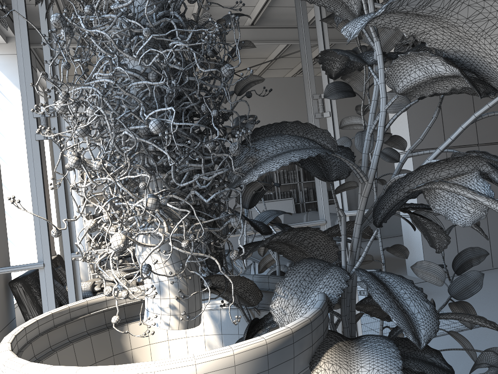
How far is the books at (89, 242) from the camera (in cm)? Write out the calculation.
Opposite edges: (88, 233), (88, 249)
Actual size ≈ 30.6 cm
Size in pixels = 249 − 233 = 16 px
Focal length ≈ 430 px
Depth = focal length × actual size / size in pixels = 430 × 30.6 / 16 = 822.4 cm
